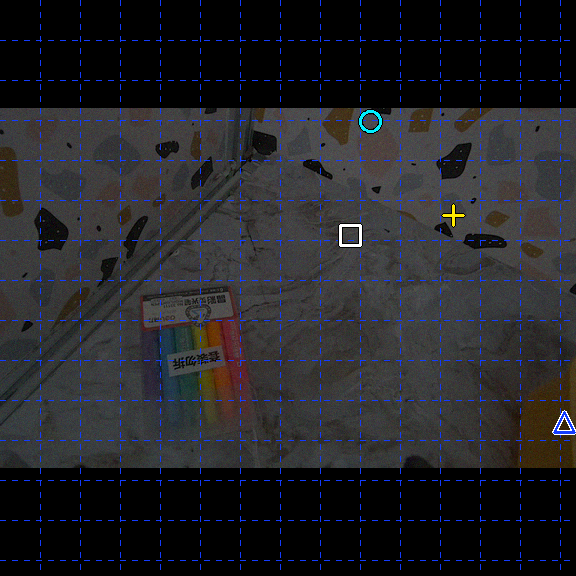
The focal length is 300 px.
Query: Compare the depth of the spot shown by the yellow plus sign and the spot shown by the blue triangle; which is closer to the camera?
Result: the spot shown by the blue triangle
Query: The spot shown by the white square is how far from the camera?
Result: 417 mm
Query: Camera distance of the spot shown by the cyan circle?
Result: 416 mm
